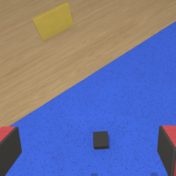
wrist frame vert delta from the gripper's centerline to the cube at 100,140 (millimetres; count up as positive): -147
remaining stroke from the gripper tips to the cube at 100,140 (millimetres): 232
